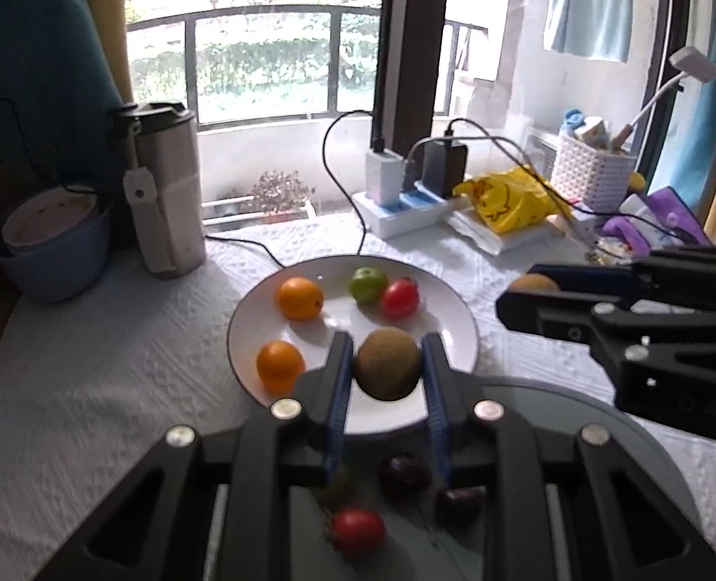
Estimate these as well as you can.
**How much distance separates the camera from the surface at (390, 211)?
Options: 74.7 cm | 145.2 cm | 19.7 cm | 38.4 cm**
38.4 cm

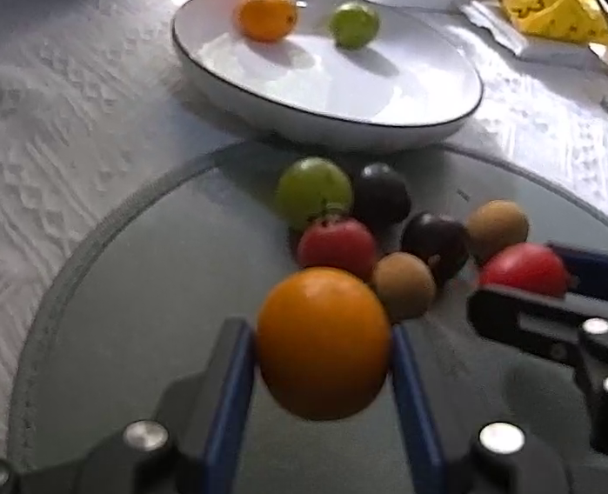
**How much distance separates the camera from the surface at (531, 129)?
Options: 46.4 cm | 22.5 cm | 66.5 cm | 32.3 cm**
32.3 cm

